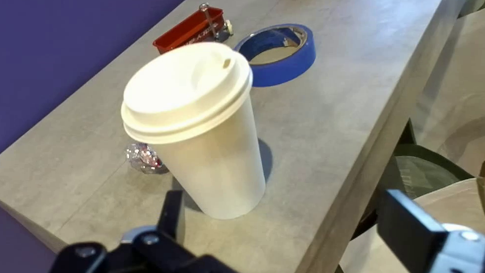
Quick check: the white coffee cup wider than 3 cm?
Yes
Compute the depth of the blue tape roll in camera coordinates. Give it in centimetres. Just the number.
44.2
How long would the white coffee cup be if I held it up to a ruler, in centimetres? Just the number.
12.1
